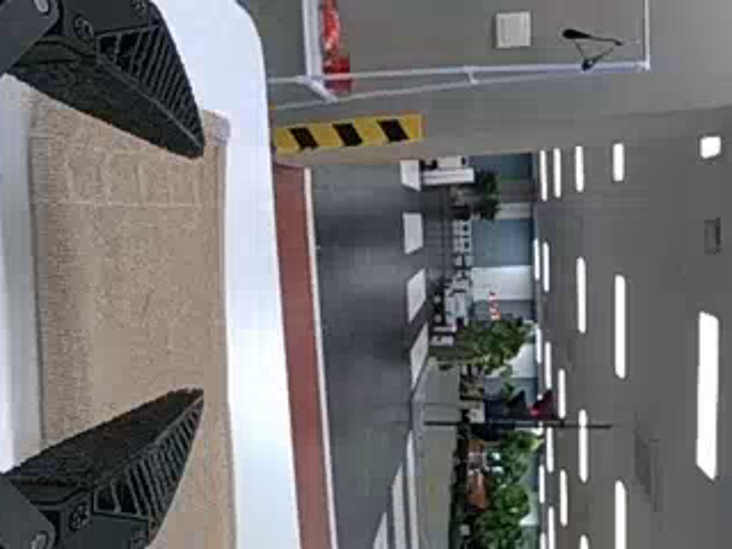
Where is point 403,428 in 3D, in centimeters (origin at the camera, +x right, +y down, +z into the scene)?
(45.9, 185.4, 593.4)

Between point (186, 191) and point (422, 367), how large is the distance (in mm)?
7518

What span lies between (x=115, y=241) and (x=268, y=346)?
240 mm

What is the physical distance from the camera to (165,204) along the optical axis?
0.327 metres

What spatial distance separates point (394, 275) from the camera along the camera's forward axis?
583.6 centimetres

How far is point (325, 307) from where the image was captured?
3.293 meters

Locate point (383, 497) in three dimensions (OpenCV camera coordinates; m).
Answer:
(0.167, 2.107, 4.668)

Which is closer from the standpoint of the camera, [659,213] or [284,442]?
[284,442]

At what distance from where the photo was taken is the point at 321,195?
10.887 ft

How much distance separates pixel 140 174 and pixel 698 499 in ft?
16.157

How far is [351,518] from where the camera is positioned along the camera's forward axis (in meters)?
3.663

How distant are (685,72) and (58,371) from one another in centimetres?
207.8

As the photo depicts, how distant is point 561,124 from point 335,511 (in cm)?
274.8

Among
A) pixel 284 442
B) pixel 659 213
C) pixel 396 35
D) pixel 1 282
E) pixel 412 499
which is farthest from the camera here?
pixel 412 499

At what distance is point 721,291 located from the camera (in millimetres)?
3362

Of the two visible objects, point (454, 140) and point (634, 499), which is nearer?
point (454, 140)

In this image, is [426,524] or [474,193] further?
[474,193]

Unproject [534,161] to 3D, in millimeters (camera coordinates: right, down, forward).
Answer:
(3559, -2397, 10252)

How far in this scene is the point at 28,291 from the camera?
247mm

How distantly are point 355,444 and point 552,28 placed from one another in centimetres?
313.4

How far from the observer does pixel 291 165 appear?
8.812 feet

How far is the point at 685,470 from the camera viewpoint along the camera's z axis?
410.4 cm

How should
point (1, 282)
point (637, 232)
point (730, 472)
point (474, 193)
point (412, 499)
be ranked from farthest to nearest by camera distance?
point (474, 193) > point (412, 499) > point (637, 232) > point (730, 472) > point (1, 282)
